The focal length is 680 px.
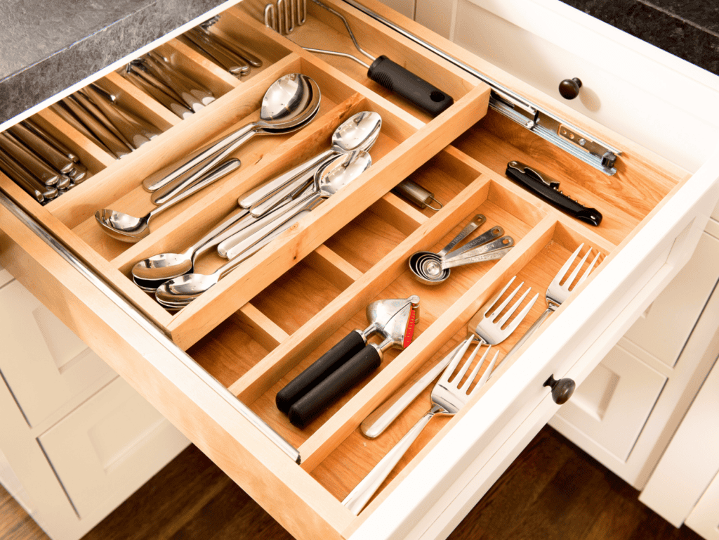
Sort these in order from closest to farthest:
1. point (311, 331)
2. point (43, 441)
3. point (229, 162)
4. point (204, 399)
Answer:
1. point (204, 399)
2. point (311, 331)
3. point (229, 162)
4. point (43, 441)

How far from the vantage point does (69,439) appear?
1.22 metres

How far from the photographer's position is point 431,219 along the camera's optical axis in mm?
917

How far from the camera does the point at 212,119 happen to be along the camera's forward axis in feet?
3.12

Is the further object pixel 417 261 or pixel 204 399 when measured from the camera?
pixel 417 261

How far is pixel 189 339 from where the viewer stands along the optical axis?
75 cm

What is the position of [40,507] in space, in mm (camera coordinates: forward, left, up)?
(1272, 595, -442)

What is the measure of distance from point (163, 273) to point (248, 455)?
0.93ft

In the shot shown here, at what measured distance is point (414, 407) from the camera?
2.59 feet

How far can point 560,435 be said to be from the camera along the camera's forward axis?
162 cm

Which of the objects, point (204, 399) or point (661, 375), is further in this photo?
point (661, 375)

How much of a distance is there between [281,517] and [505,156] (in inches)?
24.9

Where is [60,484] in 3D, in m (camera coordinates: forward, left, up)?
(1.28, 0.56, -0.40)

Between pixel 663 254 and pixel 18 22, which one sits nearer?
pixel 18 22

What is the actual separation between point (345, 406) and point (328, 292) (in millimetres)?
208

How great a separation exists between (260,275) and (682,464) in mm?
1007

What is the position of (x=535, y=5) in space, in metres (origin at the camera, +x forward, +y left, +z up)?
(1.00, -0.26, 0.39)

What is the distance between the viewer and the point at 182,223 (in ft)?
2.77

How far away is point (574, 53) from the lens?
1.00 m

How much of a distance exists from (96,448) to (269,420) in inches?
26.8

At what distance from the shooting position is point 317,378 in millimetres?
774

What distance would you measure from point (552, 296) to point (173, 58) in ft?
2.19

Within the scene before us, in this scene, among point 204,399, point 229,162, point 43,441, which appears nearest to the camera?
point 204,399
